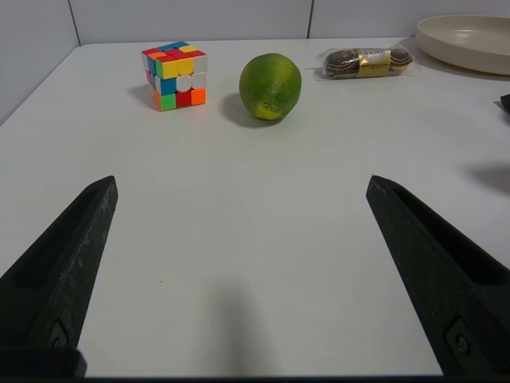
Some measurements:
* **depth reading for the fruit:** 332 mm
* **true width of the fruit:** 63 mm
